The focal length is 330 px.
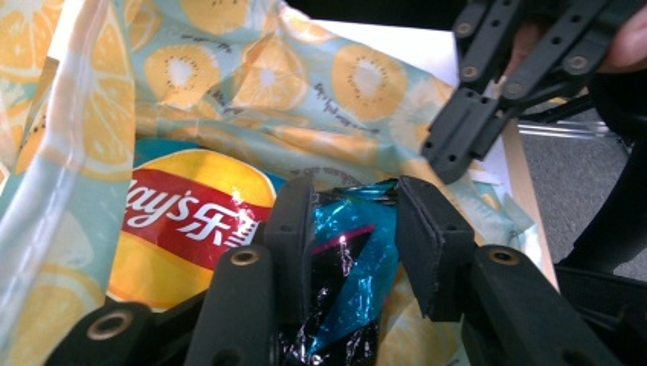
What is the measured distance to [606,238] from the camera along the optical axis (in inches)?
14.28

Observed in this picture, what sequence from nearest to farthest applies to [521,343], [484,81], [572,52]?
[521,343], [572,52], [484,81]

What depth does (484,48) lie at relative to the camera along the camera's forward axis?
0.491ft

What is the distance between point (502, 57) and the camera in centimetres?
15.4

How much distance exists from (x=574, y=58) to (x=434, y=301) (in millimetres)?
118

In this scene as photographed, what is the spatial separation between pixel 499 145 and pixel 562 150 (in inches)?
46.41

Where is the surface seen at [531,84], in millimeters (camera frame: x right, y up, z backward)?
(84, 40, -133)

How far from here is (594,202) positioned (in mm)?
1039

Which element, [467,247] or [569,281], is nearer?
[467,247]

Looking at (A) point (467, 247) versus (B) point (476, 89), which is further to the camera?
(B) point (476, 89)

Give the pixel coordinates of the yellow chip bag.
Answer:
(182,221)

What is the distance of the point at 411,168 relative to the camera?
0.149 m

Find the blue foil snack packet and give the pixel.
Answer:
(354, 267)

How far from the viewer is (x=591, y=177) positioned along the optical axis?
1089 millimetres

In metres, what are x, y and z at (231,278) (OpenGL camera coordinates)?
(-0.018, -0.018, -0.063)

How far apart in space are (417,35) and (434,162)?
0.197 metres

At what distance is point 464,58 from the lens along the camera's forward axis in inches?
6.16

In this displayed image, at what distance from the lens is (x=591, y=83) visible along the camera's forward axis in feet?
0.827

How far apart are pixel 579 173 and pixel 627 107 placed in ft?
3.560
